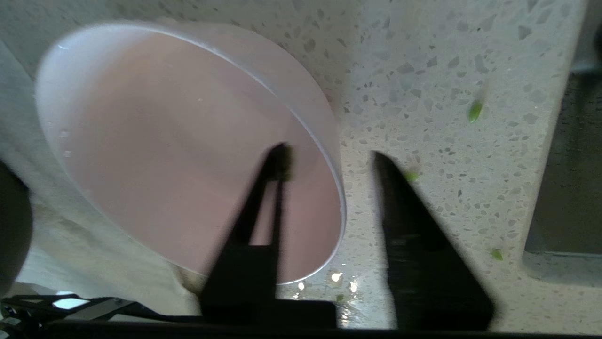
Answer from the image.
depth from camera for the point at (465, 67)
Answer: I'd say 4.5 inches.
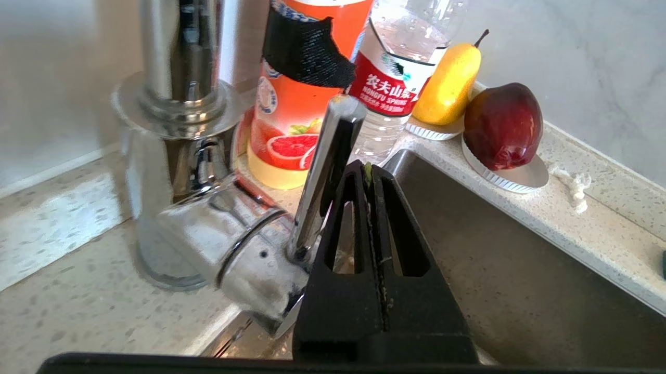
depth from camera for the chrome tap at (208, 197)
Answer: I'd say 5.9 inches.
